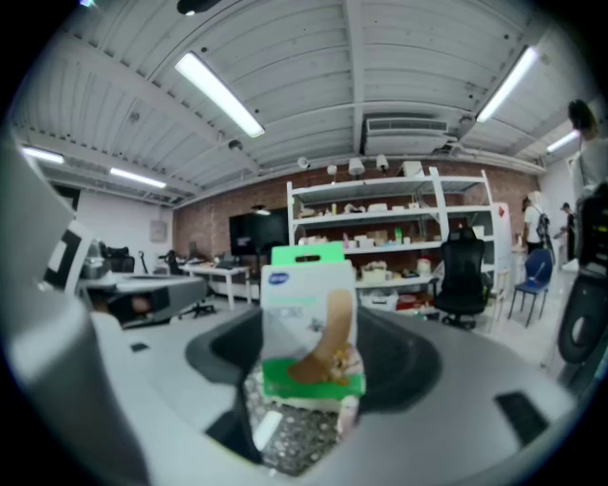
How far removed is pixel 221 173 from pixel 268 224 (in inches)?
80.74

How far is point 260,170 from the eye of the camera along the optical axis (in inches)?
105.22

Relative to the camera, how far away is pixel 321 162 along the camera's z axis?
7.554ft

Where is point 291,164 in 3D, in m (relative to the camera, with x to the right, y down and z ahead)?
(-0.302, -1.398, 2.466)

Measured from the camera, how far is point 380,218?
6.235ft

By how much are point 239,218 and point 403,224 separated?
2682 millimetres

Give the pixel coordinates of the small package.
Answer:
(311, 319)

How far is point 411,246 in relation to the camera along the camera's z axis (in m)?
1.45

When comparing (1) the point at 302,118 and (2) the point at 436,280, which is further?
(1) the point at 302,118

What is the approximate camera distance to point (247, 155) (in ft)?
7.82

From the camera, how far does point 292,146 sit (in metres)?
2.30

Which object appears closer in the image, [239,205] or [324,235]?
[324,235]

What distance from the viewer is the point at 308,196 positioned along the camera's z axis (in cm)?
200.4

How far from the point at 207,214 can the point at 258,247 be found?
2.18m

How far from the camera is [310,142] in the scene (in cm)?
222.5

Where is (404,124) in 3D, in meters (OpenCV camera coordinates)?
(1.306, -1.558, 1.396)

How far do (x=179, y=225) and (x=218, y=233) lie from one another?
2.08 meters

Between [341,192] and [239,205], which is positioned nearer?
[341,192]
